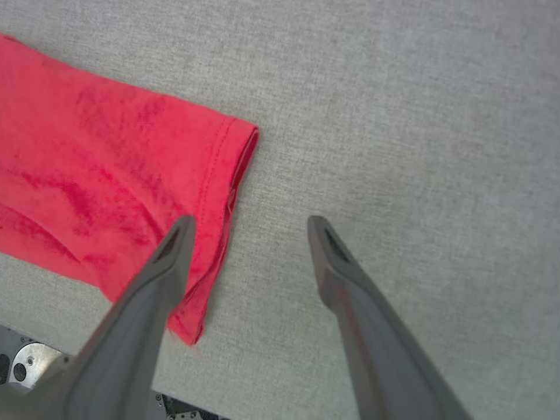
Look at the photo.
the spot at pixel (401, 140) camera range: 15.8 cm
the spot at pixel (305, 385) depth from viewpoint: 16.5 cm
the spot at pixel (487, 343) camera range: 16.0 cm
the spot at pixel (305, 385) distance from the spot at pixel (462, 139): 15.9 cm
